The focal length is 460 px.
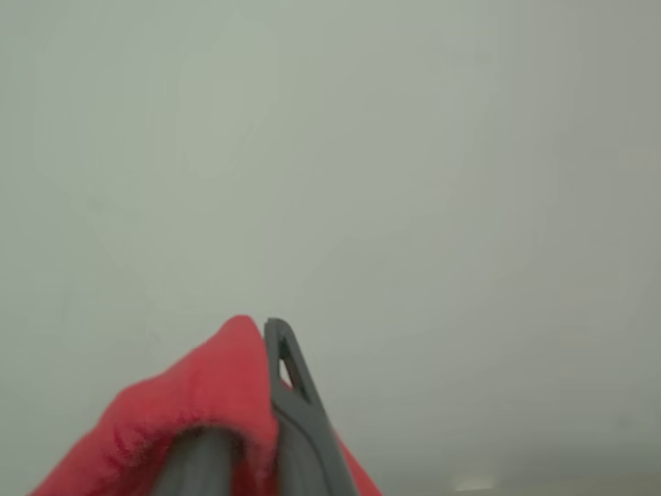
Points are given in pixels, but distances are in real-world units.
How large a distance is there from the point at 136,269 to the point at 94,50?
0.253 metres

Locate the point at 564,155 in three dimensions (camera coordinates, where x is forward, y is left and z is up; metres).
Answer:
(0.700, -0.326, 0.128)

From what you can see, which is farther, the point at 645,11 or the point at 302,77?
the point at 645,11

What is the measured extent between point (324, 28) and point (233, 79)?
0.127 metres

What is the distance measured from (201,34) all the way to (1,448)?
0.588 metres

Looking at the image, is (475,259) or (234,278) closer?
(234,278)

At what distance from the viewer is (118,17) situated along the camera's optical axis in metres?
0.500

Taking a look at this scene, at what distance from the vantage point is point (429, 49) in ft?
2.024

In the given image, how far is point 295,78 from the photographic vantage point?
57.1 cm

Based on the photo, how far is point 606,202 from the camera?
2.409 feet

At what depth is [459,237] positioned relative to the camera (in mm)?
669

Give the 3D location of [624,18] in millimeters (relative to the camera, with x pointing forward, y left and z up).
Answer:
(696, -398, 312)

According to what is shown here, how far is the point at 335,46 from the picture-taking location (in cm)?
58.0

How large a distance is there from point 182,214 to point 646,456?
939 millimetres

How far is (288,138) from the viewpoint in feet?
1.893

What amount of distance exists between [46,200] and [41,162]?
0.044 metres

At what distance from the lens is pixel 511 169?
0.678 m

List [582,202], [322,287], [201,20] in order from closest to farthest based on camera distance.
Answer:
[201,20], [322,287], [582,202]

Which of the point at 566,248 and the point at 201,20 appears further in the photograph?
the point at 566,248

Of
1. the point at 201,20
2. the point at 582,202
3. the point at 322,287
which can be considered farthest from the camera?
the point at 582,202

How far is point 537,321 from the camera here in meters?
0.733

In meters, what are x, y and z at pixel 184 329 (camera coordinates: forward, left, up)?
(0.568, 0.194, -0.106)

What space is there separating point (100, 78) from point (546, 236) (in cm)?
63.9
